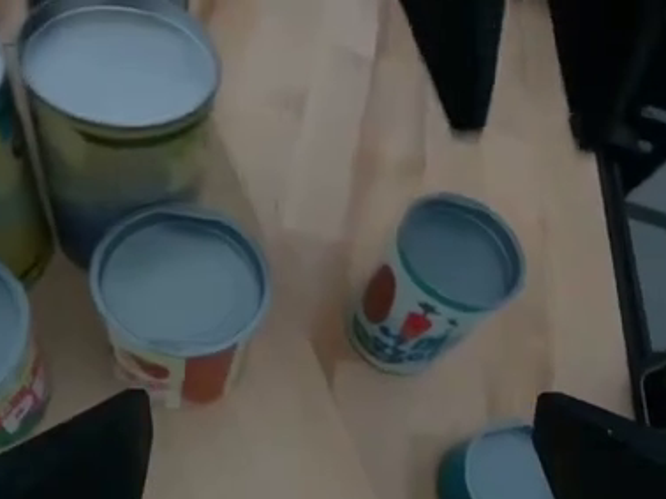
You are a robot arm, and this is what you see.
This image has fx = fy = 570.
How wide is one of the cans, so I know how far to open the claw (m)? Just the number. 0.062
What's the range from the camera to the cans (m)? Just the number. 0.207
